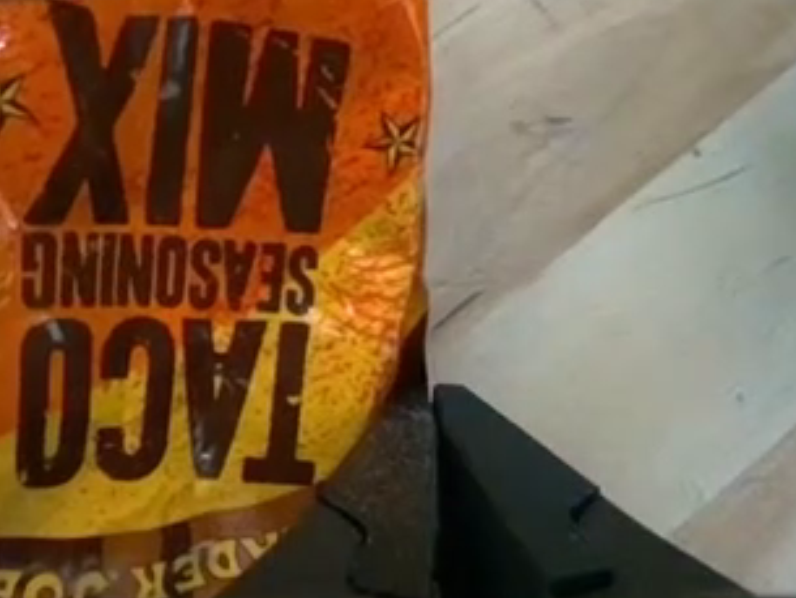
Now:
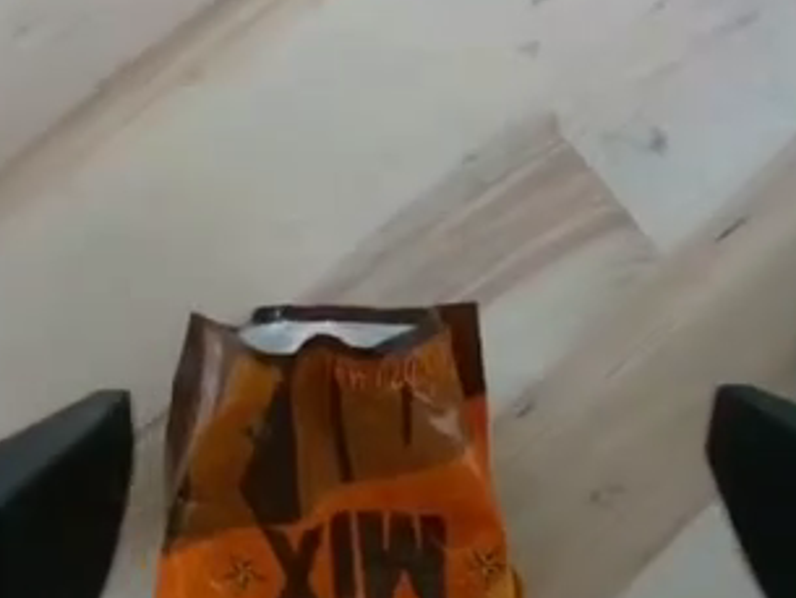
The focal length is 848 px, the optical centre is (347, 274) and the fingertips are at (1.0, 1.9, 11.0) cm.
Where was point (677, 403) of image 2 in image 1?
[652, 0]
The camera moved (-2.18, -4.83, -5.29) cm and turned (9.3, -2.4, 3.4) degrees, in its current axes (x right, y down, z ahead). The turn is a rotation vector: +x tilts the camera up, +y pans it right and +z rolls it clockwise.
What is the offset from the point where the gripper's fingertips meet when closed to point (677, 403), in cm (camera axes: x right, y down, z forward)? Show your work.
Same point in image 1: (652, 0)
Lens distortion: small
Without the rotation = (652, 0) rotated by (-9.3, 2.4, -3.4) degrees = (667, 125)
Parallax in y = 125 - 403 = -278 px
Pixels from centre = 125 - 274 = -149 px
Depth = (focal length * move down - pixels from centre * move ahead) / parallax = (848 * (-4.83) - (-149) * (-5.29)) / (-278) = (-4095.84 - 788.21) / (-278) = -4884.05 / (-278) = 17.6 cm
Right of the camera = (x - centre x) * depth / focal length = (677 - 347) * 17.6 / 848 = 6.8 cm
Down from the camera = (y - centre y) * depth / focal length = (403 - 274) * 17.6 / 848 = 2.7 cm
From the fingertips = (right, down, depth) - fingertips = (6.8, 2.7, 17.6) - (1.0, 1.9, 11.0) = (5.8, 0.8, 6.6) cm
If I closed now, would that point be between the fingertips? no
